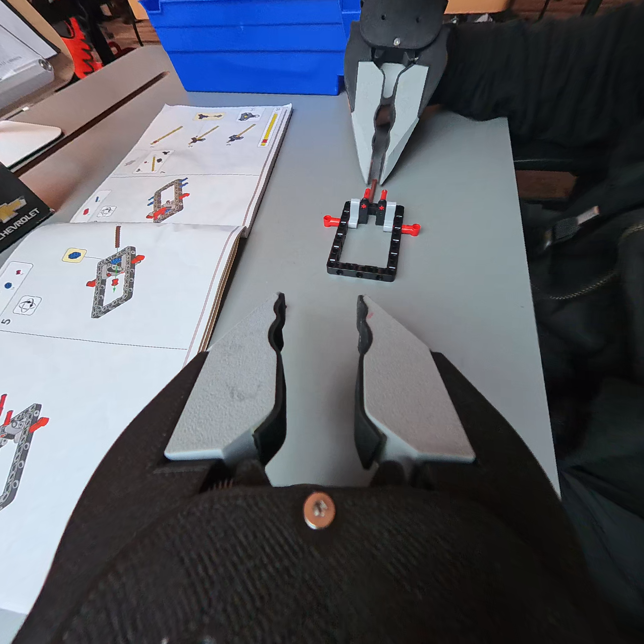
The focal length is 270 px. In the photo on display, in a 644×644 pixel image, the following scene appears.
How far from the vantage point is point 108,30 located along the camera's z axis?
312.9cm

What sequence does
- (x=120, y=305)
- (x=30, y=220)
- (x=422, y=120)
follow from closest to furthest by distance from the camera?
(x=120, y=305), (x=30, y=220), (x=422, y=120)

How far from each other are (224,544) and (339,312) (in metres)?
0.168

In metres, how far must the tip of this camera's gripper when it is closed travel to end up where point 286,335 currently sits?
0.057

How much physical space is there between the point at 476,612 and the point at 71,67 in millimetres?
634

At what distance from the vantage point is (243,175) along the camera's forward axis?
0.300 metres

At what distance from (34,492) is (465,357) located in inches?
10.58

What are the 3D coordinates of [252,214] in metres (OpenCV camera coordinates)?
(-0.068, -0.105, 0.264)

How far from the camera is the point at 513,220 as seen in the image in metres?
0.244

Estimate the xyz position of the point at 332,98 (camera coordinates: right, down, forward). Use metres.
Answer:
(0.016, -0.334, 0.403)

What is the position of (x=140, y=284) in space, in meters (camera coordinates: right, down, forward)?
(-0.151, -0.031, 0.225)

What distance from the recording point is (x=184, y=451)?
0.207 ft

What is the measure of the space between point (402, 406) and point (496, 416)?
24mm

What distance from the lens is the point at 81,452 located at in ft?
0.531

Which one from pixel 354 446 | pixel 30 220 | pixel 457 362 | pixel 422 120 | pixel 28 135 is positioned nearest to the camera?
pixel 354 446

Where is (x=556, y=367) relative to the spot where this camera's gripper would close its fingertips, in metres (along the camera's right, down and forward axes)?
(0.169, 0.047, 0.042)

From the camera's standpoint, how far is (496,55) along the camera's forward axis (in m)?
0.298

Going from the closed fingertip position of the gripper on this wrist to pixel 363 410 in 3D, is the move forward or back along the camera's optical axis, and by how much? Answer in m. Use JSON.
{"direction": "back", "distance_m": 0.079}

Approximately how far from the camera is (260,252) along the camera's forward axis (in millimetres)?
243

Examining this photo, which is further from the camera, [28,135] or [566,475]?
[28,135]

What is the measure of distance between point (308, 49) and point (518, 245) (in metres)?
0.383

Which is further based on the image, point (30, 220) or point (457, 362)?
point (30, 220)

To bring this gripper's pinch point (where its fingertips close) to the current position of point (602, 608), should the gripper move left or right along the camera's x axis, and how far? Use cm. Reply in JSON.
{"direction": "right", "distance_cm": 4.4}

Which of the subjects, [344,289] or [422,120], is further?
[422,120]

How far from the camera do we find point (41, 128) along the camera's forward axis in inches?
16.02

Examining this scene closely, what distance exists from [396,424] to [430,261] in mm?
188

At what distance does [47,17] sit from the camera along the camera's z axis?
4.200ft
